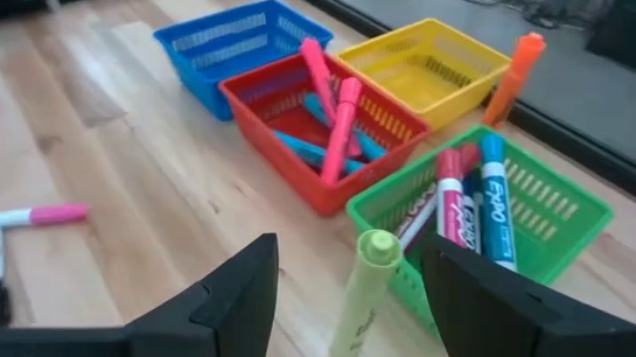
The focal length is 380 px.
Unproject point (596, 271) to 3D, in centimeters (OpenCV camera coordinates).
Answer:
(21.5, 7.2, 29.1)

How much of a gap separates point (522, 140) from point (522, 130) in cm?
1.8

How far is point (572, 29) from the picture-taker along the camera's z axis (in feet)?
8.267

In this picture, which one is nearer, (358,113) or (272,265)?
(272,265)

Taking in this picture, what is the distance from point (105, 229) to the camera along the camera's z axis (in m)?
0.287

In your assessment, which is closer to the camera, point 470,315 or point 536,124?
point 470,315

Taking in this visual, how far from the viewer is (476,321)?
0.076 metres

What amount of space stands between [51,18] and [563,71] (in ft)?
7.985

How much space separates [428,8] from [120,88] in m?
2.621

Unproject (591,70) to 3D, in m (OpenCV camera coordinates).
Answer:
(1.569, -0.621, 2.177)

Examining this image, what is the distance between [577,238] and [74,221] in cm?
37.0

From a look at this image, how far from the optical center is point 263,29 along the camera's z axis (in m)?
0.454

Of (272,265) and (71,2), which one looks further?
(71,2)

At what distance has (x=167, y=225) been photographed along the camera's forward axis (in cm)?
29.3

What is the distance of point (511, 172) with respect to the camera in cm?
30.0

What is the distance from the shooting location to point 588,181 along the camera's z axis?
35.7 cm

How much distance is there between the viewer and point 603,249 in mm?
306

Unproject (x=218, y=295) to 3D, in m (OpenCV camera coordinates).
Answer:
(-0.018, 0.021, 0.068)

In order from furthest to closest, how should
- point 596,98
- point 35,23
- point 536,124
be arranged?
point 596,98 > point 35,23 > point 536,124

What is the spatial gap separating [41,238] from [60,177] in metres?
0.062

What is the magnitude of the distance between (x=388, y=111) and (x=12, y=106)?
373mm

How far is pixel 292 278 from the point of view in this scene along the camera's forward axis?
271mm

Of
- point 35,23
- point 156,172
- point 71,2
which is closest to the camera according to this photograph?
point 156,172
